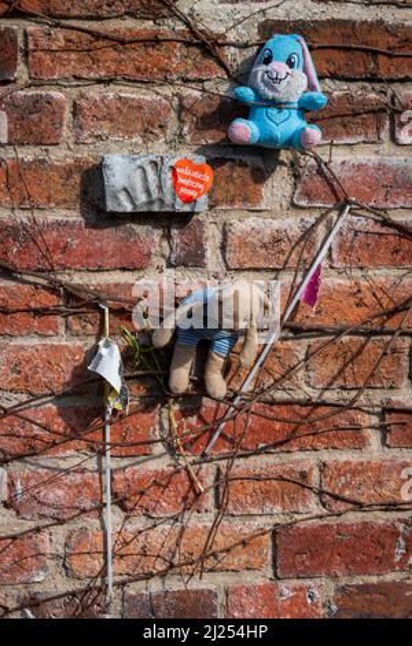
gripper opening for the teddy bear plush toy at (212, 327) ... 12 cm
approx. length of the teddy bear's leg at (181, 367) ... 6 cm
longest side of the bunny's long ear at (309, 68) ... 7 cm
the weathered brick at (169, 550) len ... 26 cm
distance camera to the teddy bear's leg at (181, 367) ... 155 cm
